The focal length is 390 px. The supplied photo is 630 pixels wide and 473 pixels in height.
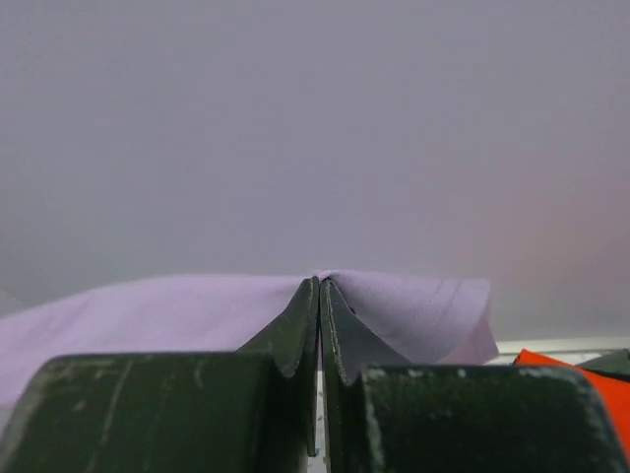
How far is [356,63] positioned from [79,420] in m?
0.359

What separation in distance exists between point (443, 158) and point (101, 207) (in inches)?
17.33

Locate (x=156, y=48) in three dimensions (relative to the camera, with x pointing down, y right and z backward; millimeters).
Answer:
(-179, -154, -353)

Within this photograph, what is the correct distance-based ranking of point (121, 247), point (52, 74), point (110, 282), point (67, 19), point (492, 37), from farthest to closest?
point (110, 282) → point (121, 247) → point (52, 74) → point (67, 19) → point (492, 37)

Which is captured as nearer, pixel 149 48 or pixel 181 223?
pixel 149 48

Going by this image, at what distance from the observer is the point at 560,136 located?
14.43 inches

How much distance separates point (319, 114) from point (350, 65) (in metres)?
0.057

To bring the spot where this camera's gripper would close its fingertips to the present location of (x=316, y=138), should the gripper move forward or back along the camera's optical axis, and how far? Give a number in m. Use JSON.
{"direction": "forward", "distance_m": 0.252}

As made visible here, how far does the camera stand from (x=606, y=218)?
1.407 ft

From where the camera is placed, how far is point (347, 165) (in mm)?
420

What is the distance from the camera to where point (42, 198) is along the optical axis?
1.702ft

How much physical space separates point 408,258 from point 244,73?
303 mm

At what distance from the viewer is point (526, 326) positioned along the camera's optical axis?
59.9cm

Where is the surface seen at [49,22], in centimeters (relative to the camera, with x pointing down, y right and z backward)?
(-19.7, -24.4, -34.2)

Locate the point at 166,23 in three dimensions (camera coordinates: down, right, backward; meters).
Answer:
(-0.190, -0.135, -0.332)

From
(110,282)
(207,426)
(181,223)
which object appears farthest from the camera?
(110,282)

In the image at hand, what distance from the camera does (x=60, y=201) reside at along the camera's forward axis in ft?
1.704

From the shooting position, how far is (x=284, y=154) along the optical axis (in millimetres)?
420

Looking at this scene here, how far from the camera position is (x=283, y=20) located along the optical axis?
0.323 meters

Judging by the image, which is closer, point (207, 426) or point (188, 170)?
point (207, 426)

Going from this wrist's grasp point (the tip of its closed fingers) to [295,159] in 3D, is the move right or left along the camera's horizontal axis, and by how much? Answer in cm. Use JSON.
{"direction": "left", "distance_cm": 2.8}

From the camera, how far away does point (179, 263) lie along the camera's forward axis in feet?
1.924

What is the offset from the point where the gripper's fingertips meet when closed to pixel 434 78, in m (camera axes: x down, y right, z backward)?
(-0.164, 0.101, -0.193)

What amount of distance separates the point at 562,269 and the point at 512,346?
0.602 feet

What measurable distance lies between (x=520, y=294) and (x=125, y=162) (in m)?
0.547

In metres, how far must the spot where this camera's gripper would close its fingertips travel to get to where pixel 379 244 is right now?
0.363

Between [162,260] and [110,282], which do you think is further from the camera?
[110,282]
